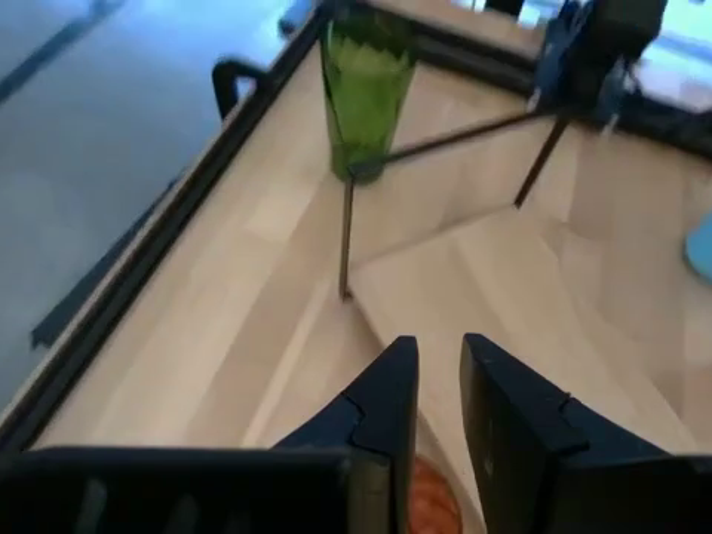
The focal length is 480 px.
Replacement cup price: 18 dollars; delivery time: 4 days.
Which sits closer to the camera, the point at pixel (429, 497) or the surface at (46, 275), in this frame? -> point at pixel (429, 497)
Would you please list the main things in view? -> Cup, metal frame, flat panel, table, gripper
Say how far the point at pixel (429, 497) is from the surface at (66, 61). Give it in inches. Digits only. -> 83.8
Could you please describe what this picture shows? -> A black gripper is held over a light wooden table with a translucent green cup, a thin dark metal frame and a flat wooden-looking panel on it.
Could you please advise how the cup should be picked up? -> Grip it gently around its sides and keep it upright.
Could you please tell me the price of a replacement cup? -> 18 dollars
